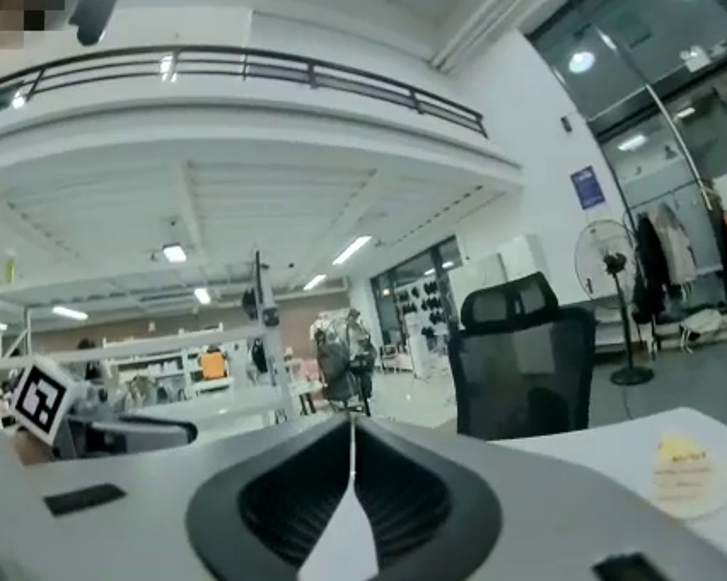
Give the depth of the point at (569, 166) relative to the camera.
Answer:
254.1 cm
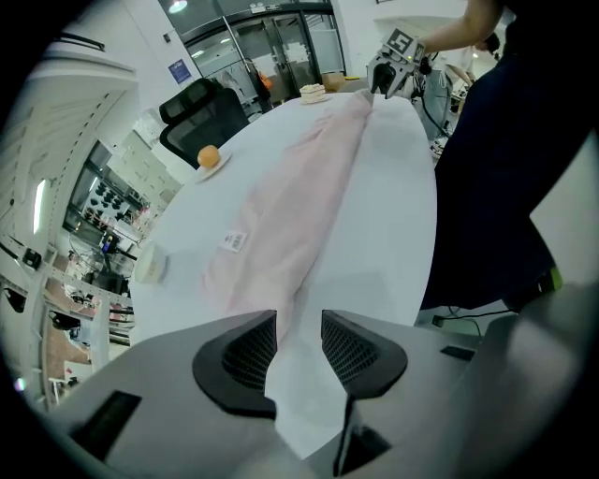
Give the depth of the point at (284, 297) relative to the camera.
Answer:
15.0 cm
